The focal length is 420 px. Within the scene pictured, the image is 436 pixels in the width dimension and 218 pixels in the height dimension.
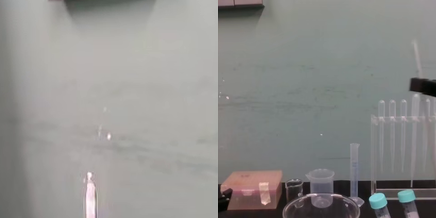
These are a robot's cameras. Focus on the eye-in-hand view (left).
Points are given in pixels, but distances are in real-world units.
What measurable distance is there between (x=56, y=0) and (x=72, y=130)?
0.933ft

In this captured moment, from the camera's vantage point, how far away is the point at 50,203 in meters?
1.053

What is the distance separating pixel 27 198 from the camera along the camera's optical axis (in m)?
1.121

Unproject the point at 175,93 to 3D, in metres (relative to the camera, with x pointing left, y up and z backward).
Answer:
(-0.116, 0.026, -0.766)

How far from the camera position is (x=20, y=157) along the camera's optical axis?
110.9cm

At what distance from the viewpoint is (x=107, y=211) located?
918mm

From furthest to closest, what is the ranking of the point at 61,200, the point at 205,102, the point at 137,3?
the point at 61,200
the point at 137,3
the point at 205,102

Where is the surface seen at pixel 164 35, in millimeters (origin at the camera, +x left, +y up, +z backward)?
(-94, 126, -766)

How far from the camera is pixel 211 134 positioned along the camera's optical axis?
72.9 centimetres

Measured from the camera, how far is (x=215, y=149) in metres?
0.728

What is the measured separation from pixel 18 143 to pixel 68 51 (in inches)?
12.54

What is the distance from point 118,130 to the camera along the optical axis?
0.865 metres

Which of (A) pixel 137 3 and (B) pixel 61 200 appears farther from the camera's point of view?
(B) pixel 61 200

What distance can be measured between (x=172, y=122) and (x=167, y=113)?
0.067ft

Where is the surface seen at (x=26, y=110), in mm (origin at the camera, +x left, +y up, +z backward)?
(212, -3, -1063)

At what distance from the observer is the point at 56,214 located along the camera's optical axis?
1.042 metres

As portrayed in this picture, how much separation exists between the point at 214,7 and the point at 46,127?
0.492 m

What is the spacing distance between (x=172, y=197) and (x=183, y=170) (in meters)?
0.061

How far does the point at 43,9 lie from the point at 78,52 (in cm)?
14.3

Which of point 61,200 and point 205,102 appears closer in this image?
point 205,102

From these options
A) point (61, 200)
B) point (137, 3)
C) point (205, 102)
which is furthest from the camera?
point (61, 200)

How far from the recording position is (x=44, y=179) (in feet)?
3.460

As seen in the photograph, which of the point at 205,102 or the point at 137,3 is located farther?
the point at 137,3
